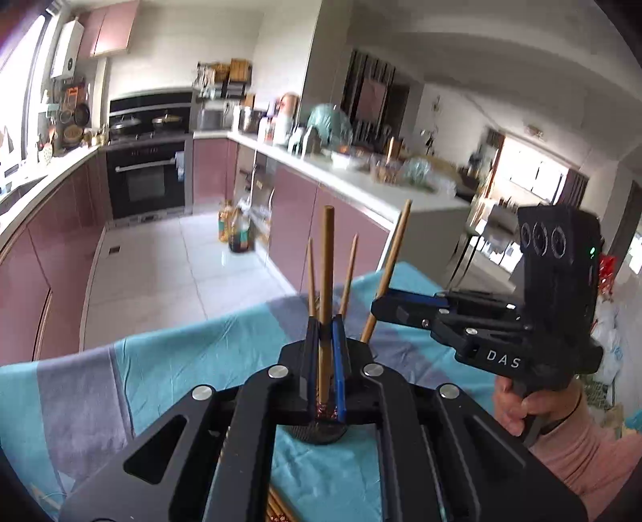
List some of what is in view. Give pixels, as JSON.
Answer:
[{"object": "black mesh holder", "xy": [316, 434]}]

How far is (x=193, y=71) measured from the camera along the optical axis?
5.744 feet

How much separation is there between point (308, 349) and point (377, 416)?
3.7cm

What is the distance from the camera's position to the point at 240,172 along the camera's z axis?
1889 millimetres

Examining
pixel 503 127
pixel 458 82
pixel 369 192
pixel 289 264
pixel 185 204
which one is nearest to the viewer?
pixel 369 192

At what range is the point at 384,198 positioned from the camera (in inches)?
30.84

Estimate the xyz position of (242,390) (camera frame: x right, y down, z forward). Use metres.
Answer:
(-0.024, 0.040, 0.065)

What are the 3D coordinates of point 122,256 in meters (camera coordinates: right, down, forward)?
(-1.523, -0.017, 1.435)

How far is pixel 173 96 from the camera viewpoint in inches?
66.92

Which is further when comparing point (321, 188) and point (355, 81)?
point (355, 81)

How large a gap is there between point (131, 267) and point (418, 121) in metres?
4.705

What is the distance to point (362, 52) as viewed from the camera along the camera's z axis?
268.9cm

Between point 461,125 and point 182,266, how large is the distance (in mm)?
5424

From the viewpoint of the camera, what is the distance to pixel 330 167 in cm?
105.1

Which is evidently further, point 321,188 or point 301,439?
point 321,188

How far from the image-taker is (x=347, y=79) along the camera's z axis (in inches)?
115.41

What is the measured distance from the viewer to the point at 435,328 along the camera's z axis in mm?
173

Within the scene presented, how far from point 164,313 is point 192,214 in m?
1.300
